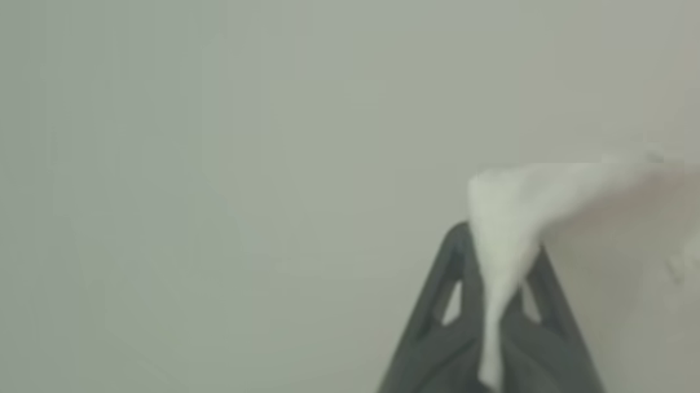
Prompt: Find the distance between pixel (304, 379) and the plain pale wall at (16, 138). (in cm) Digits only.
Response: 15.2

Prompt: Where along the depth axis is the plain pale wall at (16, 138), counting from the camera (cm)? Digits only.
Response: 28.9

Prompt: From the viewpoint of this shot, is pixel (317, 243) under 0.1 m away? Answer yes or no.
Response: no

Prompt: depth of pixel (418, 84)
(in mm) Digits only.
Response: 266

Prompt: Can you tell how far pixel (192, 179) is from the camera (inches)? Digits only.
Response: 11.2

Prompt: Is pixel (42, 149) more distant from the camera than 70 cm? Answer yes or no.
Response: no

